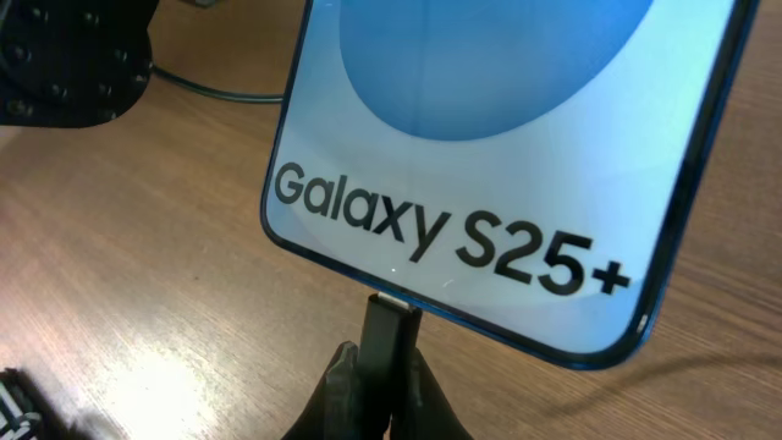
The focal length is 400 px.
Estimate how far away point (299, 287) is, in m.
0.343
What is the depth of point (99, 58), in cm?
14.6
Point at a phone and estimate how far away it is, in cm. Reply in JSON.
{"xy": [497, 124], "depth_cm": 6.3}
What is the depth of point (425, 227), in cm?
6.8
